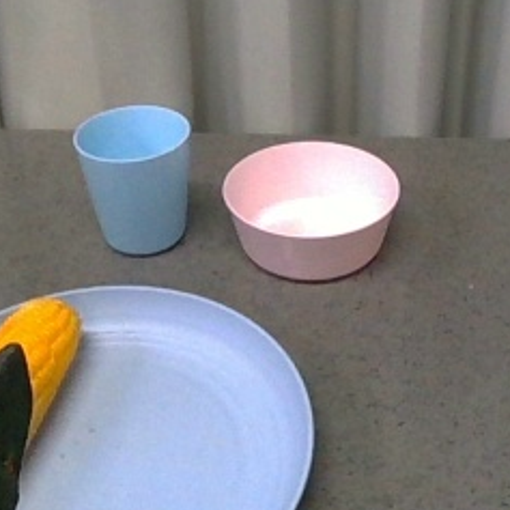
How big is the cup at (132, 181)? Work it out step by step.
Real span ~ 10.5 cm
Opposite edges: (132, 106), (132, 255)
Span in the image = 255 - 106 = 149 px
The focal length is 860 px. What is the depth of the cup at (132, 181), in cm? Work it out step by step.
Depth = focal length * real span / span in the image = 860 * 10.5 / 149 = 60.6 cm
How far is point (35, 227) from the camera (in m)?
0.62
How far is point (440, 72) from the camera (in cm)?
72.2
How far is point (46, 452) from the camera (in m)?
0.43
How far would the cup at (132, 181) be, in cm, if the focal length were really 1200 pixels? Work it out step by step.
Depth = focal length * real span / span in the image = 1200 * 10.5 / 149 = 84.6 cm
